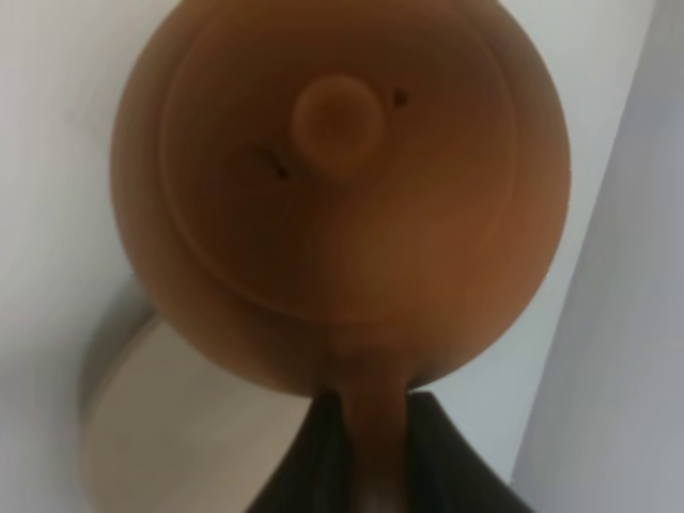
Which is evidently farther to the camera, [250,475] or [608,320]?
[608,320]

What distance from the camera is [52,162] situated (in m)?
0.179

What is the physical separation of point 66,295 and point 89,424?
42mm

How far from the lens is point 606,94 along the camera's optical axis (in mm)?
329

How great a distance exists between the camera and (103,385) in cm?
20.4

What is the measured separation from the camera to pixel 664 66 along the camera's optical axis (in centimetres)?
35.7

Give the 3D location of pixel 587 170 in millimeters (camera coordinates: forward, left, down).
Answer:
(347, -129, -47)

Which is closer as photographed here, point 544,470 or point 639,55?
point 639,55

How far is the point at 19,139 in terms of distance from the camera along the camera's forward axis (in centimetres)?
17.0

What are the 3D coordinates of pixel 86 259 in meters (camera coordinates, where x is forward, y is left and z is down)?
(0.195, 0.077, 0.000)

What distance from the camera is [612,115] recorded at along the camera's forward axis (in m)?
0.340

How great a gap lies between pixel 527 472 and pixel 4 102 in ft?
1.487

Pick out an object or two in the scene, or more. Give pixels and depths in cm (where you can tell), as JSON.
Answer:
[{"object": "pale round disc", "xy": [144, 433], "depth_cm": 21.5}, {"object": "lid", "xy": [339, 119]}]

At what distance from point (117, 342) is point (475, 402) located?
22.9cm

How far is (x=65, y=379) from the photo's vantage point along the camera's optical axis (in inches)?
8.11

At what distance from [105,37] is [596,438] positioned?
1.353ft

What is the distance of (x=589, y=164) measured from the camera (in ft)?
1.135
